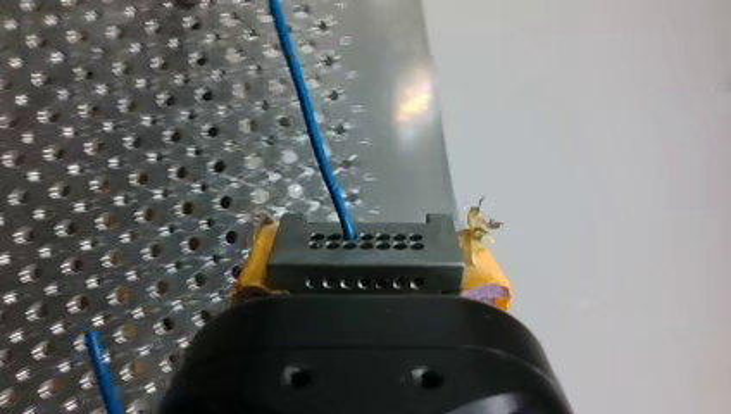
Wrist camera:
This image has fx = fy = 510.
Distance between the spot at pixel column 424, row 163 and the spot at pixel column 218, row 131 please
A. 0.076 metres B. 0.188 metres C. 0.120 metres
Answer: C
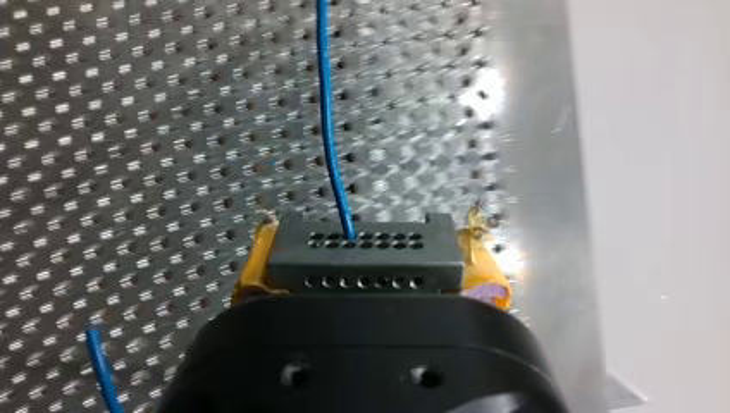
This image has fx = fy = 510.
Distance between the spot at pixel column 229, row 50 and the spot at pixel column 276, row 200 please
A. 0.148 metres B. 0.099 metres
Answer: B
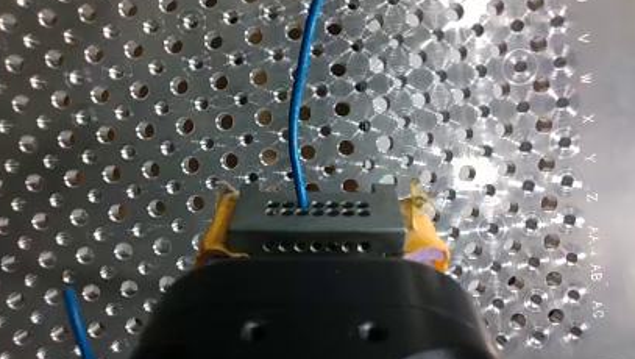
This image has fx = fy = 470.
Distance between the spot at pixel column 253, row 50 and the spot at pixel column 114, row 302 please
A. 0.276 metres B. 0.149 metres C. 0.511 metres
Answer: B
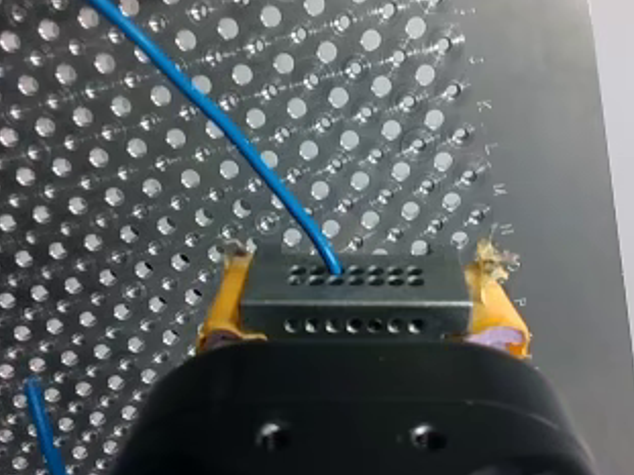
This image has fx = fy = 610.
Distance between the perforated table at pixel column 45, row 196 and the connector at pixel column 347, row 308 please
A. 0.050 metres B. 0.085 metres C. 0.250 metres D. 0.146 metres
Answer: C
